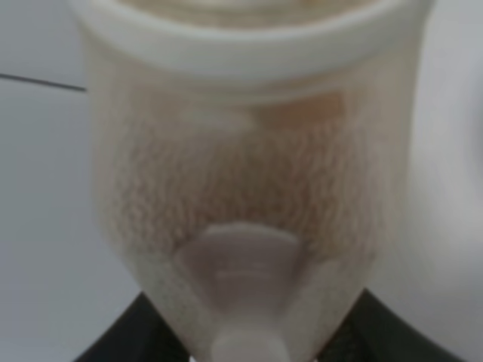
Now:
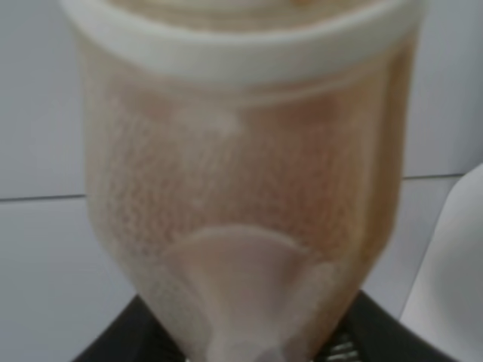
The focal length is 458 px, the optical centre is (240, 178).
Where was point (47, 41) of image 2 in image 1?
out of view
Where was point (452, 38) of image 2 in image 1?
out of view
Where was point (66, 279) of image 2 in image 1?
out of view
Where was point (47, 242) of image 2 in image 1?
out of view
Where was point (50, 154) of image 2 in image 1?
out of view
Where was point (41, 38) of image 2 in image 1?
out of view
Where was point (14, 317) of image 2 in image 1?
out of view
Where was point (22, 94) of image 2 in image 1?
out of view
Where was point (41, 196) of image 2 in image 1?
out of view
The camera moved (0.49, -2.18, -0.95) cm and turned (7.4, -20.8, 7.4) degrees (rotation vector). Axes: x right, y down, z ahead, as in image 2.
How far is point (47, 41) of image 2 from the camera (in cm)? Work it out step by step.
Same point in image 1: out of view, so can't triangulate
Depth ≈ 22.1 cm
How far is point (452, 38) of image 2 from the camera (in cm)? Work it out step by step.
Same point in image 1: out of view, so can't triangulate
Depth ≈ 24.1 cm
